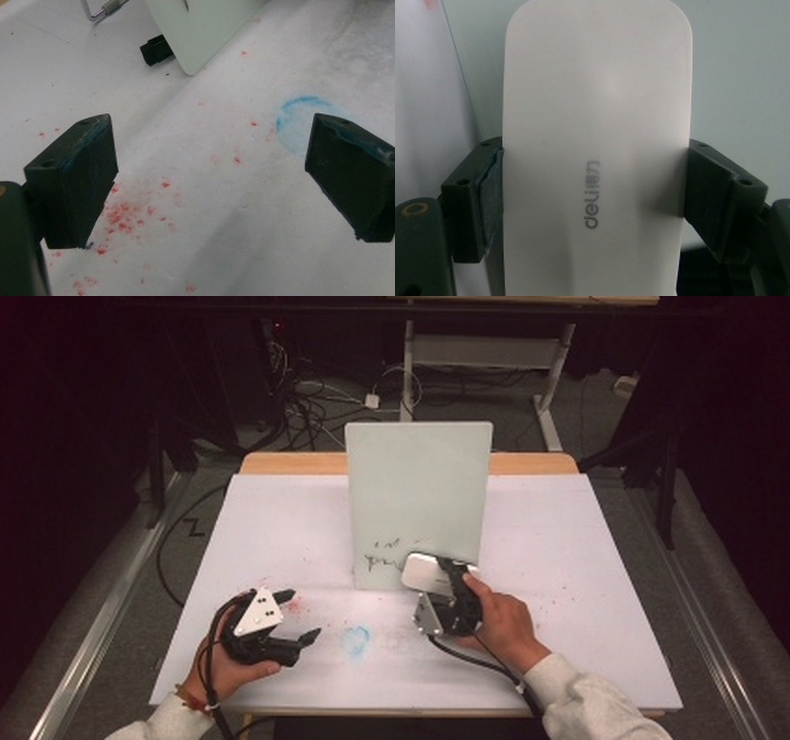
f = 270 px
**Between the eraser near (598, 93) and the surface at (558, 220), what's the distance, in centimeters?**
approx 4.5 cm

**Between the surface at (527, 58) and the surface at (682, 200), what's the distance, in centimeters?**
approx 7.0 cm

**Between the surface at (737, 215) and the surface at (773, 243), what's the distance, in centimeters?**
approx 1.1 cm

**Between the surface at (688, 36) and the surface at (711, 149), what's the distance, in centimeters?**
approx 3.8 cm

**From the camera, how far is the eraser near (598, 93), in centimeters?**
8.8 cm, roughly.

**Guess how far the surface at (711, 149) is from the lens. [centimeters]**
Its depth is about 9.3 cm.

